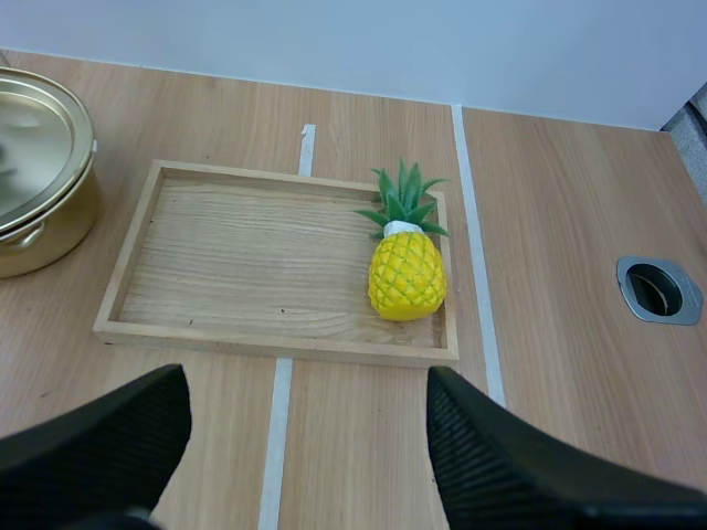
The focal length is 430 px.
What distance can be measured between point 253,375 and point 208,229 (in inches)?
5.16

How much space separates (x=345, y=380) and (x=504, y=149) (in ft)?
1.012

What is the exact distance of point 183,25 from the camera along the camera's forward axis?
0.416 m

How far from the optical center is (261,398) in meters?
0.307

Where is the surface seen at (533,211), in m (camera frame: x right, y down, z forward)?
(0.177, -0.058, 0.428)

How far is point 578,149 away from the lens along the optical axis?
482mm

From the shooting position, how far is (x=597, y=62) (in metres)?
0.441

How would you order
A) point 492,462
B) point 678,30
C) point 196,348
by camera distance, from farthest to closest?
point 678,30
point 196,348
point 492,462

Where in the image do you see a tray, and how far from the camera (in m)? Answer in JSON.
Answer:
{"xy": [255, 277], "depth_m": 0.344}

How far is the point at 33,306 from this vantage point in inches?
12.53

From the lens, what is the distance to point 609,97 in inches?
18.82

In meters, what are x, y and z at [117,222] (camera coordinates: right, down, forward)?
(-0.203, -0.040, 0.362)

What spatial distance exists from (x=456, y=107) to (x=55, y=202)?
15.84 inches

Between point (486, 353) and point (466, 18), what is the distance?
313 millimetres

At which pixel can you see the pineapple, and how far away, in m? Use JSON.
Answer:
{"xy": [408, 271], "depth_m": 0.298}

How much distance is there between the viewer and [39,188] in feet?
0.937

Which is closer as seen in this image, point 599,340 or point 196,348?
point 196,348

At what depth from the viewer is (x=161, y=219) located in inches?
14.14

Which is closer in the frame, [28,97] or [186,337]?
[186,337]
